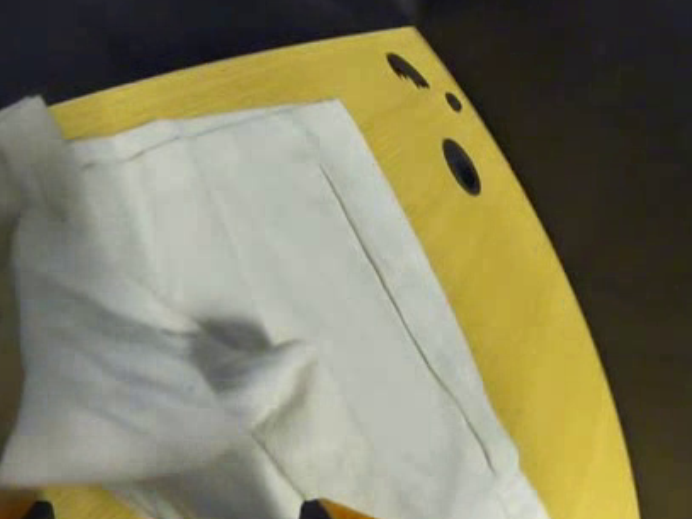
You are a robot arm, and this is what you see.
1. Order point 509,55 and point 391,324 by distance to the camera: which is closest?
Point 391,324.
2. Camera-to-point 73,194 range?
15.0 cm.
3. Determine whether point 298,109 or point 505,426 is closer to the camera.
Point 298,109.
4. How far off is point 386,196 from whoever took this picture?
29.9 cm.
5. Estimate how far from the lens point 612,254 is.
49.7 cm.
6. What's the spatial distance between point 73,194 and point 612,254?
49.4 cm.
